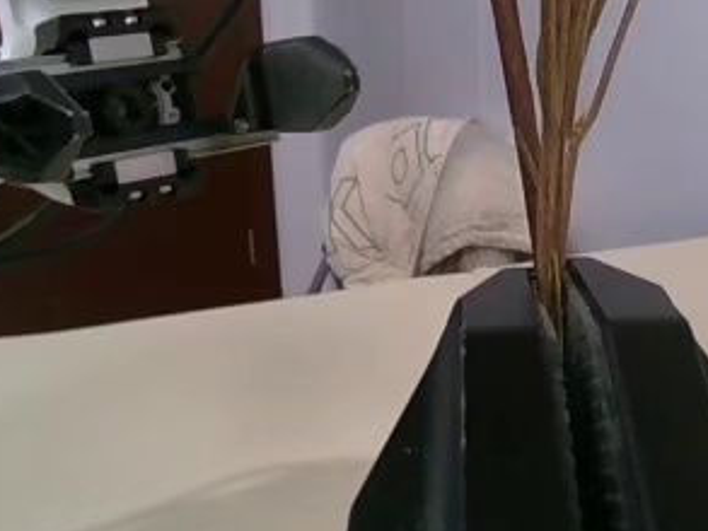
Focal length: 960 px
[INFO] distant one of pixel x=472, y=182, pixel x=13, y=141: Pixel x=472, y=182.
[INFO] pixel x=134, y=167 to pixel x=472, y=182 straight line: 97.2 cm.
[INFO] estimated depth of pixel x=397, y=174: 134.2 cm.
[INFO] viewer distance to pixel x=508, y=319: 7.9 cm.
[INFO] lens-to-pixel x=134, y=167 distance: 30.4 cm.
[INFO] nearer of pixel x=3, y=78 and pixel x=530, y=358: Pixel x=530, y=358.
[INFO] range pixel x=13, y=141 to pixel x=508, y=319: 23.2 cm.
